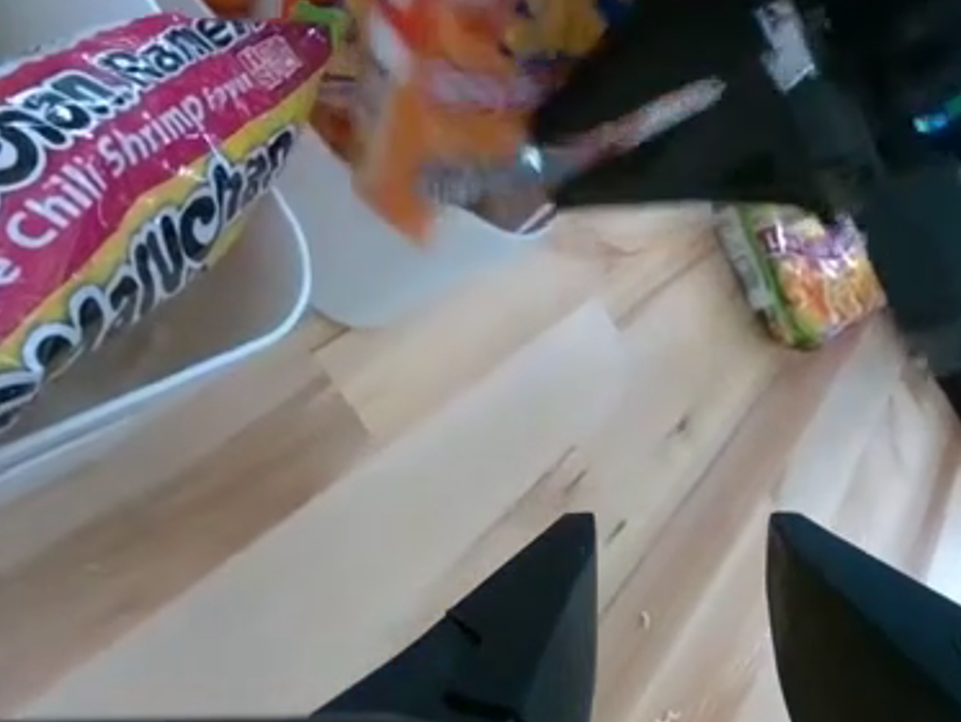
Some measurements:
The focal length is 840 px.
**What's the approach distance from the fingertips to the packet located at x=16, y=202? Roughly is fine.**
19 millimetres

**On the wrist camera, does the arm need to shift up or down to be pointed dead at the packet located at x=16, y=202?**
Up

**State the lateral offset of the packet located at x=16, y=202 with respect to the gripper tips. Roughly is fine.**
Left 91 millimetres

